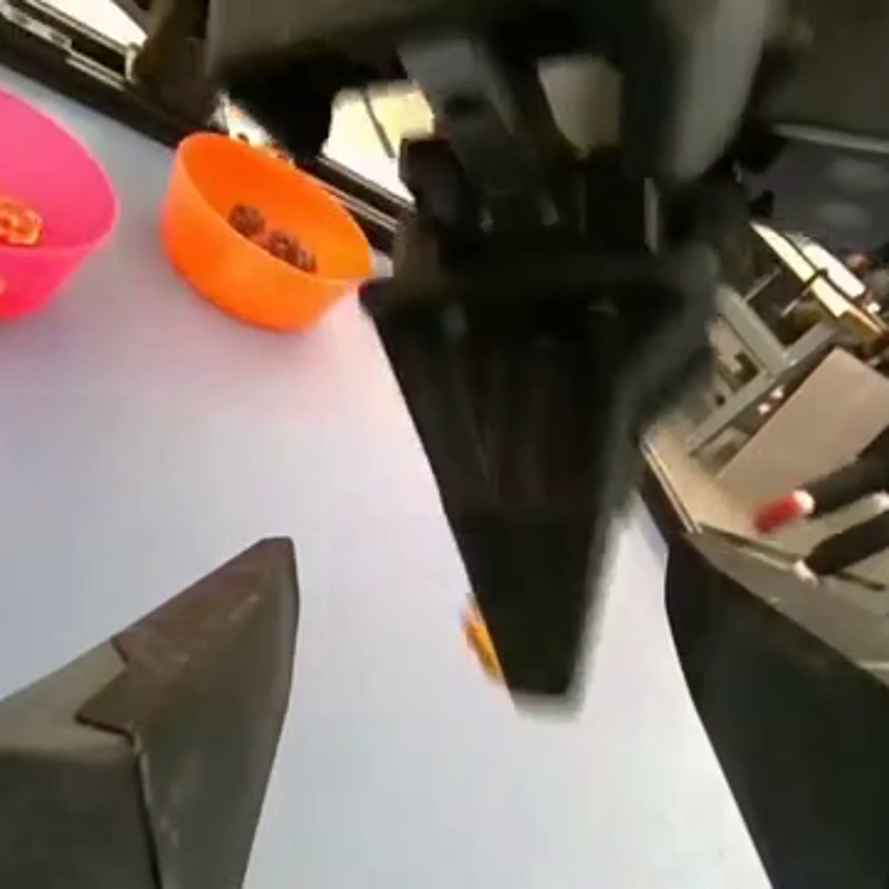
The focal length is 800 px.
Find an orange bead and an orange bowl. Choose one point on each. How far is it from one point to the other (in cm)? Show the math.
Orange bead: at (8, 218), depth ~ 34.1 cm
Orange bowl: at (228, 174), depth ~ 45.7 cm
Gap in the image plane ~ 9.0 cm
Depth gap = 45.7 - 34.1 = 11.6 cm
Distance = sqrt(gap in the image plane**2 + depth gap**2) = sqrt(9.0**2 + 11.6**2) = 14.7 cm
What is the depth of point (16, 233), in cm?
34.1
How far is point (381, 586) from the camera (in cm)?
34.7
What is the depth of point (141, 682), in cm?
6.6
